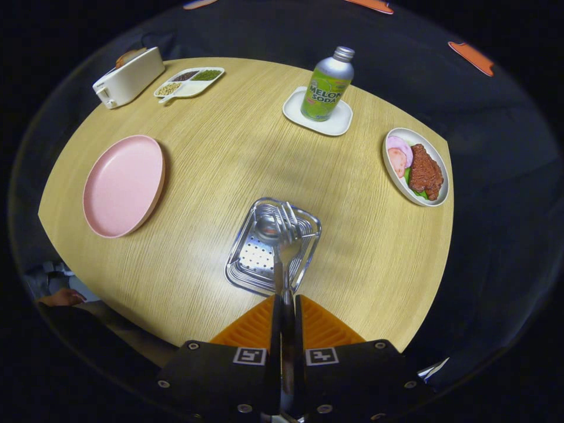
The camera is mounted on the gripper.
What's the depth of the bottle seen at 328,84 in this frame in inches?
Approximately 8.9 inches.
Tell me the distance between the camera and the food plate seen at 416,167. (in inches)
12.2 inches.
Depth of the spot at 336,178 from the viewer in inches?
I'd estimate 12.2 inches.
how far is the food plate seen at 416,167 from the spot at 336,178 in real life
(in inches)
Best guess: 7.1 inches.
